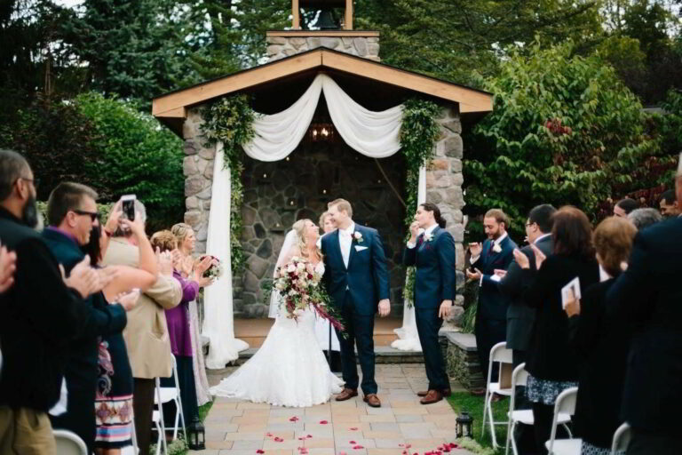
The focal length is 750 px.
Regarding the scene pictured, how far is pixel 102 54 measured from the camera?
1908 cm

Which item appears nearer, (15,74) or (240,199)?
(240,199)

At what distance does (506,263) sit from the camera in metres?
7.34

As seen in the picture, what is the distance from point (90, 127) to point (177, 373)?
9024 mm

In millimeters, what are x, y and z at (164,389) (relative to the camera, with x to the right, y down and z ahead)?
(-1306, 1201, 5523)

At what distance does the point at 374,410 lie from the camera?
23.6 ft

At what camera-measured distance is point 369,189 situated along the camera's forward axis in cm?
1252

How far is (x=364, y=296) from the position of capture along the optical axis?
742 centimetres

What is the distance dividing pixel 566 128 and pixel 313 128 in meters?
3.83

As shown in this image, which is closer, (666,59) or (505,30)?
(666,59)

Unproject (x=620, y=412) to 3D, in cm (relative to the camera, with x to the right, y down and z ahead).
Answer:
(125, 83, 333)

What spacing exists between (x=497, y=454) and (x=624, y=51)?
2335 centimetres

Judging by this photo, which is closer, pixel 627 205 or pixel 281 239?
pixel 627 205

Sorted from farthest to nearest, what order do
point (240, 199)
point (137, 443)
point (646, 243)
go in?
point (240, 199) > point (137, 443) > point (646, 243)

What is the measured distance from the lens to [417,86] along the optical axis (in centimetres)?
975

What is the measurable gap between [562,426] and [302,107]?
580 centimetres

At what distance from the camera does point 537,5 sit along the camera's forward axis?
20.1m

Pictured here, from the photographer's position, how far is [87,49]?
745 inches

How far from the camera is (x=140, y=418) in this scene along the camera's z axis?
4.81 meters

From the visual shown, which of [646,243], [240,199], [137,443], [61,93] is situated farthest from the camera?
[61,93]

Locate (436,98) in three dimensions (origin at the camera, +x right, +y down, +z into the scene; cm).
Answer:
(128, -173, 1000)

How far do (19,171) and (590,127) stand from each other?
9917 mm

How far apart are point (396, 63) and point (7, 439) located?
58.0ft
